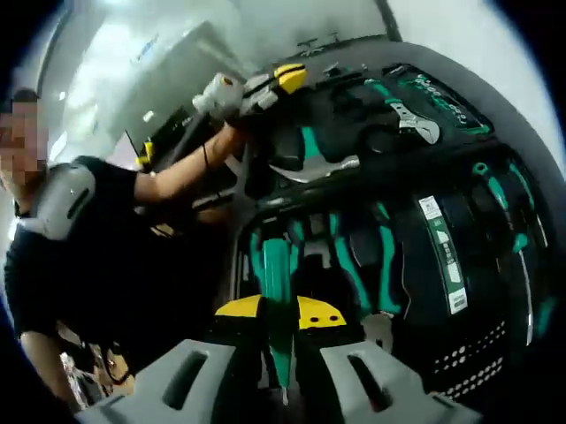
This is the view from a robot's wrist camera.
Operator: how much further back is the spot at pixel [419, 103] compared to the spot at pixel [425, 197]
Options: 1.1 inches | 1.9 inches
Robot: 1.9 inches
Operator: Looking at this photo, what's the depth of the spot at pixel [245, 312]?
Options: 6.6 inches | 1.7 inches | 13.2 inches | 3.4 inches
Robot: 3.4 inches
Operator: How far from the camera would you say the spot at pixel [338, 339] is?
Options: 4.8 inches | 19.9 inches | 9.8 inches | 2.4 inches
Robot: 2.4 inches
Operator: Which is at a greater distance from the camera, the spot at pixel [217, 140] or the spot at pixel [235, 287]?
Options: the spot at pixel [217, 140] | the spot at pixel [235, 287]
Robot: the spot at pixel [217, 140]
